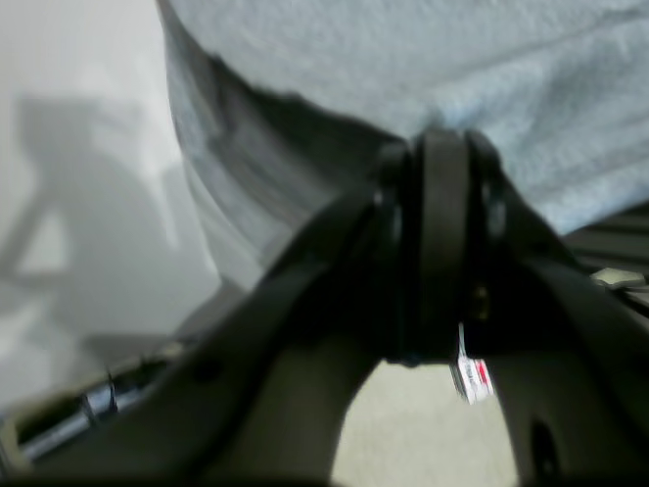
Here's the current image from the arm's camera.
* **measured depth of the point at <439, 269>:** 98 mm
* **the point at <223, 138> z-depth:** 284 mm
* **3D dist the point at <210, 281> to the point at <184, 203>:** 44 mm
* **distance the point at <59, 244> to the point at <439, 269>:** 242 mm
